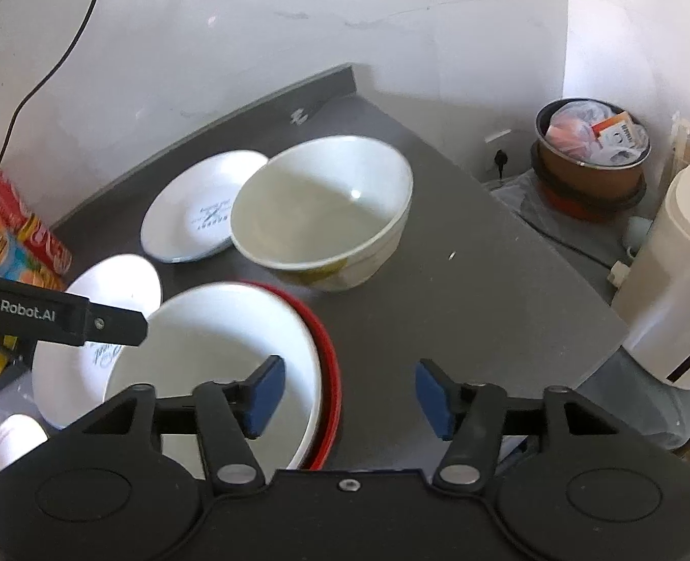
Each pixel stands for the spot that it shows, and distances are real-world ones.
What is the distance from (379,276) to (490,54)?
568 millimetres

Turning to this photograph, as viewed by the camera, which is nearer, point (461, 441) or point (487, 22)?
point (461, 441)

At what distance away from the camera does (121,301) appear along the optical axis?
37.9 cm

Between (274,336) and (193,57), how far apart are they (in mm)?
414

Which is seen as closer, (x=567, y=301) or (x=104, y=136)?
(x=567, y=301)

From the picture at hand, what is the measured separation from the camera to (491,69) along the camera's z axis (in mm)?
624

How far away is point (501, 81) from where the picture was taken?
655mm

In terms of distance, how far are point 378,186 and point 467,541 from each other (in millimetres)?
311

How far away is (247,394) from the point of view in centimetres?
9.4

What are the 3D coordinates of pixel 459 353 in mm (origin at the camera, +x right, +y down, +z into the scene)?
(86, 55, 270)

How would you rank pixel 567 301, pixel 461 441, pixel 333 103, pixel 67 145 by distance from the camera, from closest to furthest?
1. pixel 461 441
2. pixel 567 301
3. pixel 67 145
4. pixel 333 103

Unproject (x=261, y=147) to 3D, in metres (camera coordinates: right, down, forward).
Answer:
(-0.119, -0.188, 0.504)

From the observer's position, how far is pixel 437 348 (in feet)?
0.906

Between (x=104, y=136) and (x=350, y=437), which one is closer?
(x=350, y=437)

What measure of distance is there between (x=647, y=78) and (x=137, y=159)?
946mm

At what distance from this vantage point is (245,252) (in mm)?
271

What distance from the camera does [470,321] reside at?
0.928ft

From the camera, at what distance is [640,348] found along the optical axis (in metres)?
0.411

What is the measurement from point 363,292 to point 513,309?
0.127 m

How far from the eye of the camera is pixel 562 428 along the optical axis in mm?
65

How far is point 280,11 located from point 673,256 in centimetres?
58.4

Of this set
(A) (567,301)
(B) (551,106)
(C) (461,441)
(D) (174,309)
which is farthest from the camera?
(B) (551,106)

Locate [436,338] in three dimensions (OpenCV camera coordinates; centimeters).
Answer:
(7.0, 4.5, 28.1)
